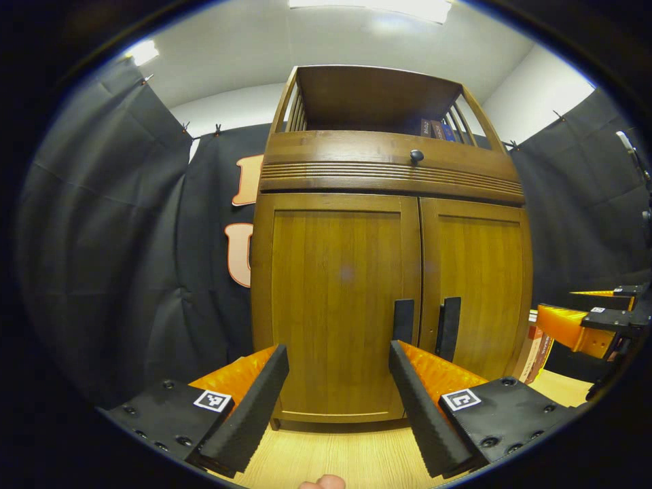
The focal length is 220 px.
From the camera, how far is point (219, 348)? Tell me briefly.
Maybe 93.9cm.
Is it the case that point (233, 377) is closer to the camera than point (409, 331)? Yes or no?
Yes
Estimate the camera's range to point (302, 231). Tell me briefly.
It's 34.9cm away.
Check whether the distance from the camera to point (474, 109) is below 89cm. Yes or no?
Yes
